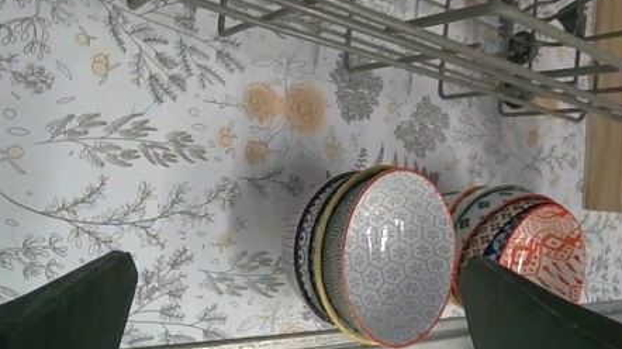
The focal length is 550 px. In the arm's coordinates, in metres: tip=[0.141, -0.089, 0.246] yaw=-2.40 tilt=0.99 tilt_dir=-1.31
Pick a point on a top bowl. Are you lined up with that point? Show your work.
Top bowl: pixel (390, 232)
Going straight down, the gripper lands at: (81, 195)
Gap right in the image ≈ 0.193 m
Gap up in the image ≈ -0.029 m
Image right, in the arm's axes = (cos(yaw), sin(yaw)) = (cos(-2.40), sin(-2.40)) = (-0.737, -0.675)
Image up, in the arm's axes = (-sin(yaw), cos(yaw)) = (0.675, -0.737)
Move = gap right × image right + gap up × image up = 0.193 × (-0.737, -0.675) + (-0.029) × (0.675, -0.737) = (-0.162, -0.109) m
New position = tip + move = (0.141, -0.089) + (-0.162, -0.109) = (-0.021, -0.198) m
Distance to move = √((-0.162)² + (-0.109)²) = 0.195 m
Lined up (within 0.02 m)? 0.195 ≥ 0.02, so no
